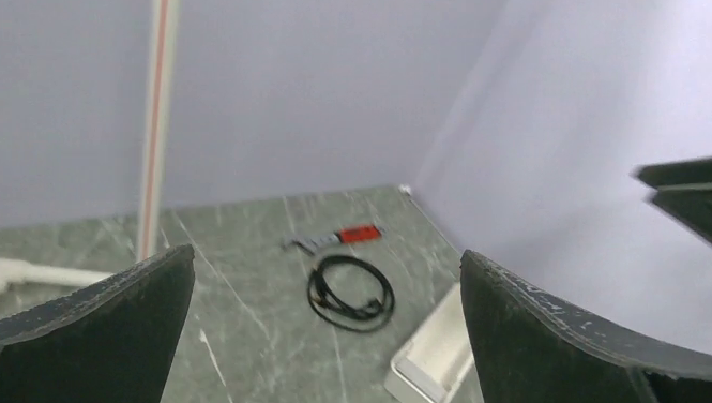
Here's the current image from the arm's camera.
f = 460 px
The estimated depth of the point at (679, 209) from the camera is 34.1 cm.
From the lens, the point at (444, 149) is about 112.7 cm away.
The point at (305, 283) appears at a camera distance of 83.9 cm.
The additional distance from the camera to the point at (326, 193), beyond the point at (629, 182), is 26.5 cm.
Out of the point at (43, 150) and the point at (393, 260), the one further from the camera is the point at (393, 260).
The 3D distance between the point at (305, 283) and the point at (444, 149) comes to 50.2 cm.
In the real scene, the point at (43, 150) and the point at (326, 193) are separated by 56.3 cm, point to point.
